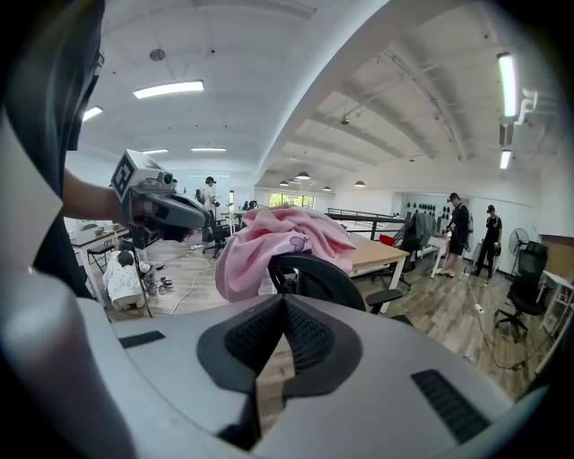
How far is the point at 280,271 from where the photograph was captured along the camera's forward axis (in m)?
0.19

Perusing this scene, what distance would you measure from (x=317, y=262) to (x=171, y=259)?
2957mm

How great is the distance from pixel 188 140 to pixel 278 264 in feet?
19.98

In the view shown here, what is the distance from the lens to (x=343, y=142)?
4.07m

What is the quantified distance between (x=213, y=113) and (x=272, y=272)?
461.1cm

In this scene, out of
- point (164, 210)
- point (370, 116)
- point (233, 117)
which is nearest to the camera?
point (164, 210)

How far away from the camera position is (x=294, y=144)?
4.37m

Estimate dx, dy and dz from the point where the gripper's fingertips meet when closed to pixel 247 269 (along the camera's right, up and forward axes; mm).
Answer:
(-47, -4, 74)

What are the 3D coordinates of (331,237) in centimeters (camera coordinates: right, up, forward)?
(7.9, -1.5, 22.9)

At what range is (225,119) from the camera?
3.17 meters

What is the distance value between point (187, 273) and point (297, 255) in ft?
7.49

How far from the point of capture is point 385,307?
127.1 cm

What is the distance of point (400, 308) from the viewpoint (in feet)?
4.12

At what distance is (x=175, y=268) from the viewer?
1.82 metres

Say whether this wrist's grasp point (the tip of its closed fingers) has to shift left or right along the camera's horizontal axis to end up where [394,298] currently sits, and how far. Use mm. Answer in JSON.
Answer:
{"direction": "right", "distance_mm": 655}

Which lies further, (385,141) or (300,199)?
(300,199)

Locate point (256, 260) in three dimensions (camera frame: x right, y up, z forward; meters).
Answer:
(-0.041, -0.043, 0.179)

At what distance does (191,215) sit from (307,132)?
4708 millimetres

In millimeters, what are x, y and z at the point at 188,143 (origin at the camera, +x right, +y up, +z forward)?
(-3693, 3217, 3993)

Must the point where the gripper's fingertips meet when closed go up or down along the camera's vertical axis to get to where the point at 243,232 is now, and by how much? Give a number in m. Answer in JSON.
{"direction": "up", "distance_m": 0.046}

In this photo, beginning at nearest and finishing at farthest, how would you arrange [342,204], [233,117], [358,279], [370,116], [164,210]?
[164,210]
[358,279]
[370,116]
[233,117]
[342,204]

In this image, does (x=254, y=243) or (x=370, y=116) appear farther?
(x=370, y=116)

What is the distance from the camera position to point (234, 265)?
0.18m

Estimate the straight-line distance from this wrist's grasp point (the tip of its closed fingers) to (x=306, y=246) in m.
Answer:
0.10

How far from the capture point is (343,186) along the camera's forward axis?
5.84m

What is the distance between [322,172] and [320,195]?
1.08 metres

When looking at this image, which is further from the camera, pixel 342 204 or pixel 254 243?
pixel 342 204
